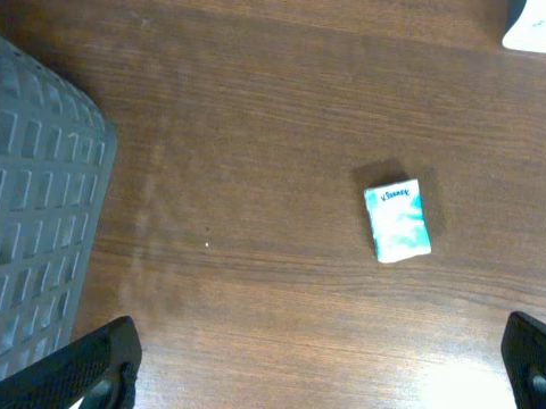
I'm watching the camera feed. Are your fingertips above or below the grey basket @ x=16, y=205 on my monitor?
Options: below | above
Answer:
below
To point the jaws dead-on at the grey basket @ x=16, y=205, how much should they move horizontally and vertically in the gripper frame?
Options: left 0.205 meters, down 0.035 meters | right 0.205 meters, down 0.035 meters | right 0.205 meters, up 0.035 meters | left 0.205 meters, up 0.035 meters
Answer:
left 0.205 meters, down 0.035 meters
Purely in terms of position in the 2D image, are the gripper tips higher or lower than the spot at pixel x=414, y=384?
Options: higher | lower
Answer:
higher
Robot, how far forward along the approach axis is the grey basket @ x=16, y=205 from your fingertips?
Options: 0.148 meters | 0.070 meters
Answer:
0.148 meters
